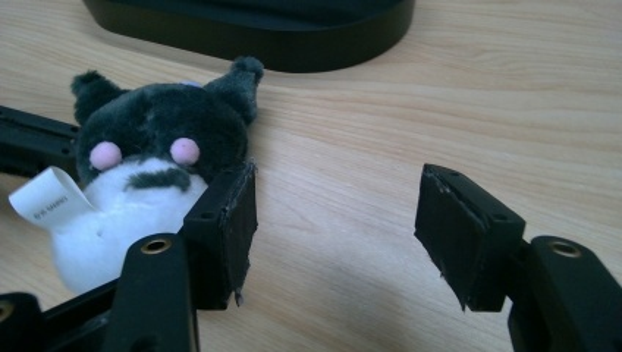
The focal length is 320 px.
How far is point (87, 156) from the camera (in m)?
0.119
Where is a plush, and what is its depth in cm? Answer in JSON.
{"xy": [147, 176], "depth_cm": 10.3}
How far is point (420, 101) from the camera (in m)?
0.185
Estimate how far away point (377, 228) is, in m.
0.140
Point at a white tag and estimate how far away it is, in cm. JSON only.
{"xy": [50, 198], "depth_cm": 8.7}
